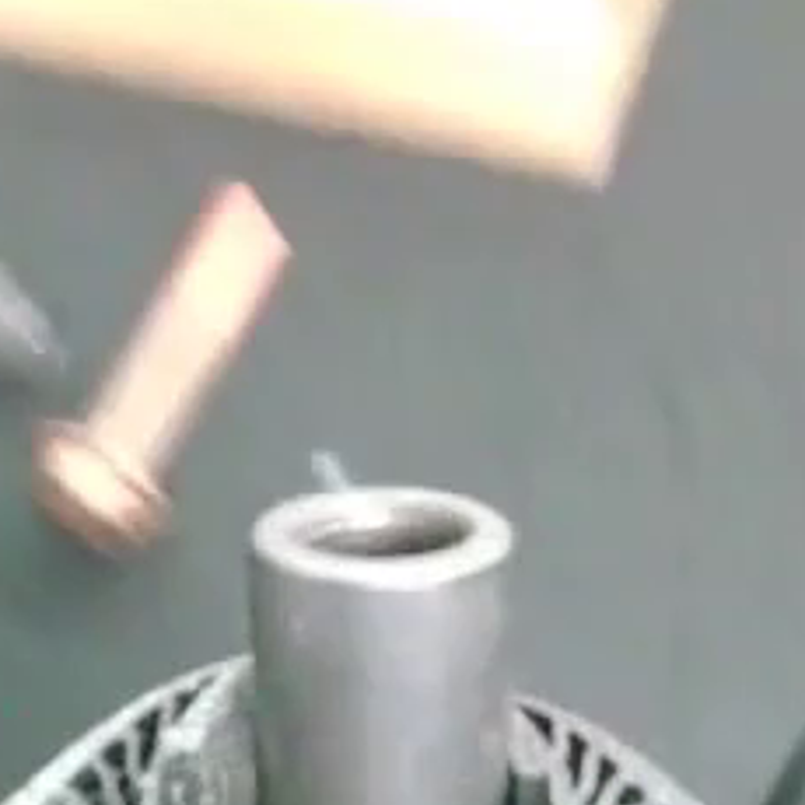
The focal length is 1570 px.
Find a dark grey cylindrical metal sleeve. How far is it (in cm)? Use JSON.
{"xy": [379, 614], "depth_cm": 10.5}
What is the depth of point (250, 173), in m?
0.324
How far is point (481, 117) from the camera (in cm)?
32.1
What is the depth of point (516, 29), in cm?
30.0
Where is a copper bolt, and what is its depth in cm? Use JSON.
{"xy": [99, 460], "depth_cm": 28.3}
